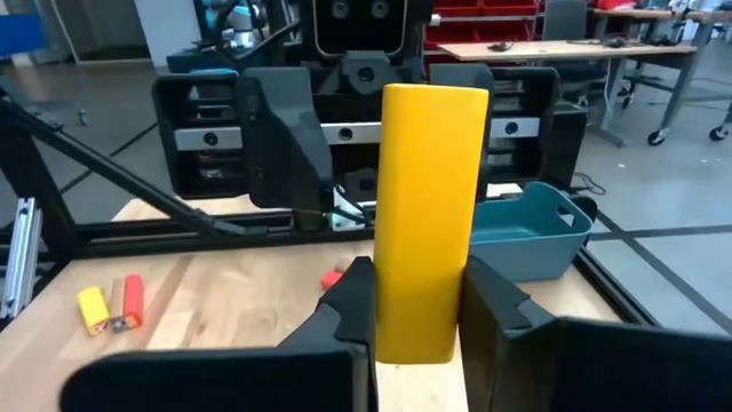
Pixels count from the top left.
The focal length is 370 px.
As seen in the photo, which lies farther from the camera: the surface at (x=564, y=115) or the surface at (x=693, y=127)? Answer: The surface at (x=693, y=127).
depth of the surface at (x=622, y=270) Answer: About 1.74m.
which is nearer, the surface at (x=49, y=369) or the surface at (x=666, y=221) Answer: The surface at (x=49, y=369).
what is distance of the surface at (x=416, y=205) to the camera Answer: About 0.09m.
How distant is the surface at (x=579, y=86) from the surface at (x=693, y=127)? Answer: About 1.11m.
Could you estimate how far the surface at (x=579, y=86) is from the camera? Answer: About 3.34m.
What's the as-the-crow-flies distance from the surface at (x=622, y=270) to the surface at (x=49, y=369)? Answer: About 2.06m.
